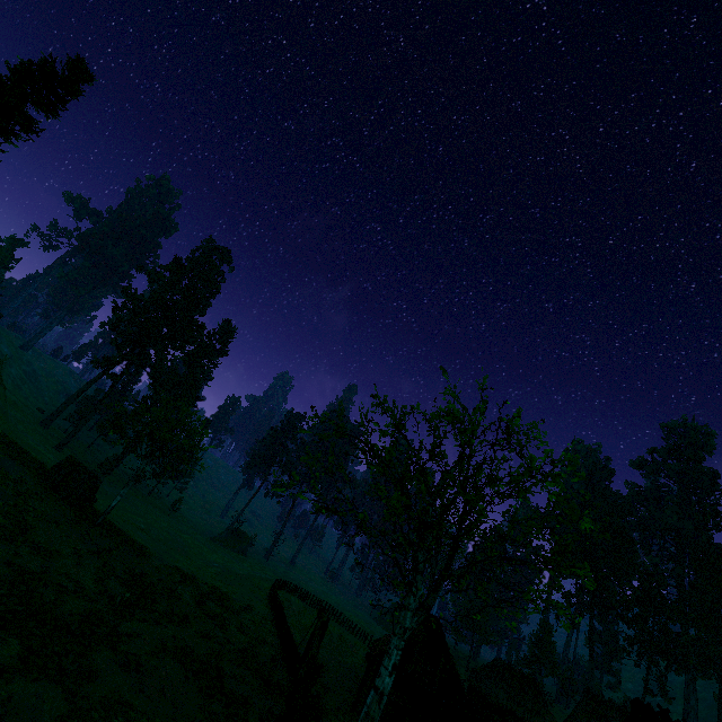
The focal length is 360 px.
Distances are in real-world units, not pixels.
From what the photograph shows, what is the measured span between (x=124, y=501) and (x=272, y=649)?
33.0 metres

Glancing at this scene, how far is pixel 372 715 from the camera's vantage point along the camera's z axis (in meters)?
13.2

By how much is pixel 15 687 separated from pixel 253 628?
1996 centimetres

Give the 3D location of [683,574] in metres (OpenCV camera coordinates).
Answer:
(58.61, 38.90, 65.69)

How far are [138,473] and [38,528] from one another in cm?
727

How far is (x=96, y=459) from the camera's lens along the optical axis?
6169cm

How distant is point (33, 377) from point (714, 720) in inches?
5810

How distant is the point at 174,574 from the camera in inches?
1094

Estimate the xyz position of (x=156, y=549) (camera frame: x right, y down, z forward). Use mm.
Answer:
(-19958, 18418, 35188)

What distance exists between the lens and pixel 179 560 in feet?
123

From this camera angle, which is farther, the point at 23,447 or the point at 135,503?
the point at 135,503

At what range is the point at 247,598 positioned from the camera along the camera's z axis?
112ft

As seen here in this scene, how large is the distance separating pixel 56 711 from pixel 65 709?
275 mm

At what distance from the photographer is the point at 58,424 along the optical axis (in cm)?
6744

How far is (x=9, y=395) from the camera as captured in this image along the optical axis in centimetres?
5338

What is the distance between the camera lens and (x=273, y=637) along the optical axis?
91.8ft

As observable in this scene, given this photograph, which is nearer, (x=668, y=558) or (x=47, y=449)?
(x=47, y=449)

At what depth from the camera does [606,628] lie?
7081cm

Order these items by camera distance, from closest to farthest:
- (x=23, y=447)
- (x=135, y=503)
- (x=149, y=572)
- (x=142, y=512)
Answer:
(x=149, y=572), (x=23, y=447), (x=142, y=512), (x=135, y=503)

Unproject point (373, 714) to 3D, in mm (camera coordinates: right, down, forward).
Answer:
(474, 12935, 13203)

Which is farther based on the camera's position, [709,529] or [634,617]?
[709,529]

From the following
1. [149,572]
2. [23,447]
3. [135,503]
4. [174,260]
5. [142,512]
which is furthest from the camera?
[174,260]

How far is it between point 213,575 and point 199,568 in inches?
79.9
